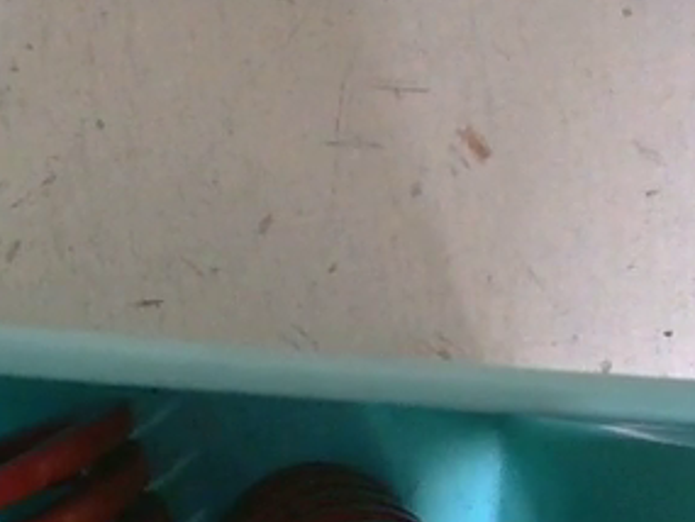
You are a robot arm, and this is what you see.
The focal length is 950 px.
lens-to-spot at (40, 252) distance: 5.0 inches
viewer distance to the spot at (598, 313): 5.7 inches
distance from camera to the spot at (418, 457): 5.3 inches
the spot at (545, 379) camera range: 2.6 inches
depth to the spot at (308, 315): 5.3 inches
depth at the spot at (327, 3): 5.4 inches
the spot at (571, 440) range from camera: 4.8 inches
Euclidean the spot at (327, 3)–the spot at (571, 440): 2.7 inches
